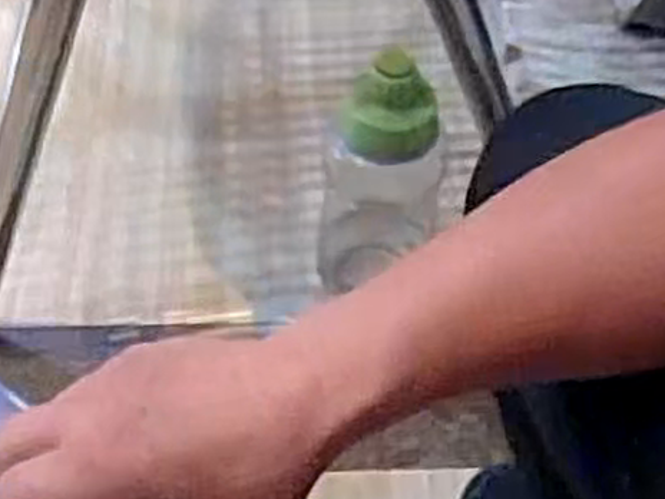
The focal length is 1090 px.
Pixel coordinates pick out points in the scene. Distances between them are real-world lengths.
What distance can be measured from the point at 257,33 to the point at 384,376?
2.949ft

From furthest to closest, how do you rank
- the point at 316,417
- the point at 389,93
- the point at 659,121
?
the point at 389,93 → the point at 659,121 → the point at 316,417

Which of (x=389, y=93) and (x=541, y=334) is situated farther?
(x=389, y=93)

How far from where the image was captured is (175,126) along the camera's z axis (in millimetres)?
1161

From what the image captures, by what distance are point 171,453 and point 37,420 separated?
6.0 cm

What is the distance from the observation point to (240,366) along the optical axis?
40.7 cm

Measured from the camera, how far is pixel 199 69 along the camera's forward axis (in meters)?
1.21

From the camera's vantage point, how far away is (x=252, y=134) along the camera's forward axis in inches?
46.10

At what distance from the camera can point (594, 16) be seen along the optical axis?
1.16 m

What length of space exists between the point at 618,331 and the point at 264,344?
13.6cm

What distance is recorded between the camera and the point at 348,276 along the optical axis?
1.01 meters

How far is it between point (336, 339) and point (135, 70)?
32.98 inches

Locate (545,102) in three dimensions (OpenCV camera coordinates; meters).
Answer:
(0.112, -0.077, 0.573)

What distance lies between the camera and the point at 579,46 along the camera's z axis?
3.739ft

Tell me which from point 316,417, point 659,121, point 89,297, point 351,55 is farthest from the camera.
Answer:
point 351,55

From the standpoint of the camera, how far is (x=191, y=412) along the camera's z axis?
15.22 inches

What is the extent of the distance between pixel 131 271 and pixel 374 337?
0.67m

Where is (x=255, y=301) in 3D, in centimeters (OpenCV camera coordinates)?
(-7.2, 4.9, 101.9)

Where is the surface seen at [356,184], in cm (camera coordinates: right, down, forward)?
(2.0, -5.7, 94.6)

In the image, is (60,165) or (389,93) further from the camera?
(60,165)

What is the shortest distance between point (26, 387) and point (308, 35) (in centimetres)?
53.0

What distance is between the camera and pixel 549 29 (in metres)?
1.15

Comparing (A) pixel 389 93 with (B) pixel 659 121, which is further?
(A) pixel 389 93
